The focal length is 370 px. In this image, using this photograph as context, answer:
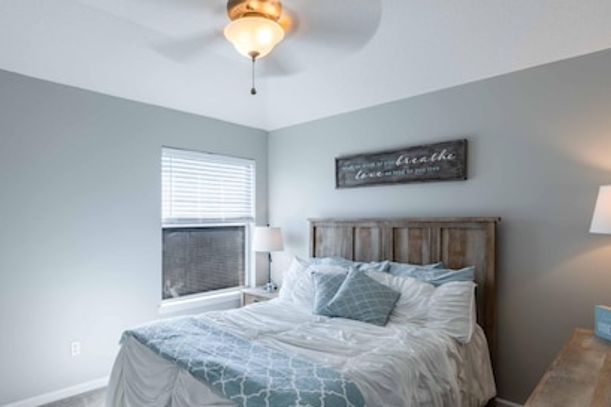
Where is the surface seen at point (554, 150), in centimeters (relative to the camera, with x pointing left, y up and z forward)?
(-167, 35, 277)

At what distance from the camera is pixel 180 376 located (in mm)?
1860

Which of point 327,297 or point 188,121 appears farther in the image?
point 188,121

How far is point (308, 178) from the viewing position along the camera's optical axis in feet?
13.4

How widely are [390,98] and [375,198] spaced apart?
35.7 inches

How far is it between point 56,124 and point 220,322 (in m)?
2.03

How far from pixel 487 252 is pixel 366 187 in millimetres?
1187

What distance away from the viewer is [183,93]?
3405 millimetres

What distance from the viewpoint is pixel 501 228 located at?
9.67 feet

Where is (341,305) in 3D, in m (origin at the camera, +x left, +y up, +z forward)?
(-0.24, -0.76, 2.72)

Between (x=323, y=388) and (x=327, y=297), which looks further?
(x=327, y=297)

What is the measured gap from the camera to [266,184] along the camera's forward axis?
14.7 feet

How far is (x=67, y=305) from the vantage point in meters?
2.73

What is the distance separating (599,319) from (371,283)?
4.21 feet

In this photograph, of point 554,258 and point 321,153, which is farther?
point 321,153

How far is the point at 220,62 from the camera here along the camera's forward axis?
3.22 m

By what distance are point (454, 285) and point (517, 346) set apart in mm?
699

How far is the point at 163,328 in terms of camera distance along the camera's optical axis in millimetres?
2186

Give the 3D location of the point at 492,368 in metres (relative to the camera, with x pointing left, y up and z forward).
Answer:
(-1.35, -1.23, 2.86)

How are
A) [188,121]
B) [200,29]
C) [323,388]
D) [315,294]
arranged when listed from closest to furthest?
1. [323,388]
2. [200,29]
3. [315,294]
4. [188,121]

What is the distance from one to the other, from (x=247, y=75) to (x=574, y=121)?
254 cm

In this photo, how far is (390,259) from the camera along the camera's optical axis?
3365mm

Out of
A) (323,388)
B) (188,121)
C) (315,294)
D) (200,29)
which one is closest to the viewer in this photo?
(323,388)
